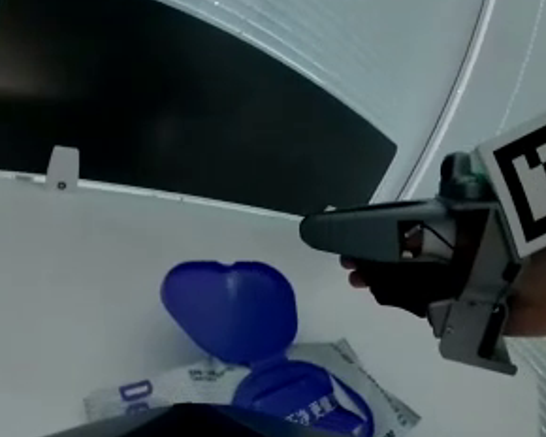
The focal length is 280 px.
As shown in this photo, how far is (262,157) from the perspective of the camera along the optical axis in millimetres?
481

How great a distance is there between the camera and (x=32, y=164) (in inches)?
10.24

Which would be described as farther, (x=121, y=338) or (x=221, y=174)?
(x=221, y=174)

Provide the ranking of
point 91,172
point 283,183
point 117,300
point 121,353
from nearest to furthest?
point 121,353
point 117,300
point 91,172
point 283,183

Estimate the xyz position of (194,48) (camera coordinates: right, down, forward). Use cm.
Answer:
(-8.6, -21.7, 33.0)

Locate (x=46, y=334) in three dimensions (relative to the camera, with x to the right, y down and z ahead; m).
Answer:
(-0.137, 0.069, 0.127)

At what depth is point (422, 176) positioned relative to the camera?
858mm

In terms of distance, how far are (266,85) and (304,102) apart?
0.084 meters

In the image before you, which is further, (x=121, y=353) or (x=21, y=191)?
(x=21, y=191)

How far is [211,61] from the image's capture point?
13.90 inches

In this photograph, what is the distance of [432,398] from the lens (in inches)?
11.40

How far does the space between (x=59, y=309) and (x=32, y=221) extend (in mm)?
128

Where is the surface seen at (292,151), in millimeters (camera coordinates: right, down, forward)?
(36, -118, 516)

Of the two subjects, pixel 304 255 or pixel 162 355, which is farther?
pixel 304 255

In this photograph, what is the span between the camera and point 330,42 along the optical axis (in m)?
0.479

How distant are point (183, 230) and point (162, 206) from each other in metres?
0.062

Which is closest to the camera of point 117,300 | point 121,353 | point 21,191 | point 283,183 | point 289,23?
point 121,353

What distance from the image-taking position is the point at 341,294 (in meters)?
0.404

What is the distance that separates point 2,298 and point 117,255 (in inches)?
4.44

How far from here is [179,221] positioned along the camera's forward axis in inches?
13.96

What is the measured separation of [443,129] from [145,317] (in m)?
0.946

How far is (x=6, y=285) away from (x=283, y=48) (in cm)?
47.1

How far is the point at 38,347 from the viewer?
11.7 centimetres
